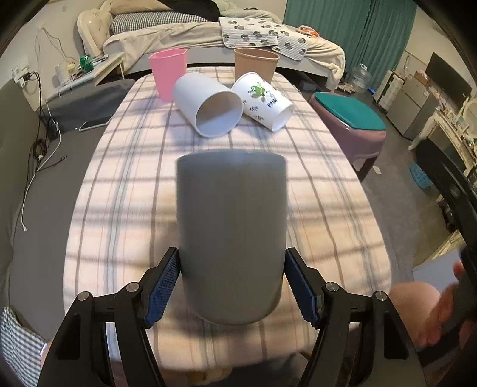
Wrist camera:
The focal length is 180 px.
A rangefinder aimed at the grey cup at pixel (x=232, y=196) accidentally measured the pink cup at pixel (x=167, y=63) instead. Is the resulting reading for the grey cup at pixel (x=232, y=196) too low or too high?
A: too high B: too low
A: too high
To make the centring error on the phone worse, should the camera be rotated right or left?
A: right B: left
A: right
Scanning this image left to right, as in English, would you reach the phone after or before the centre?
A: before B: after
A: before
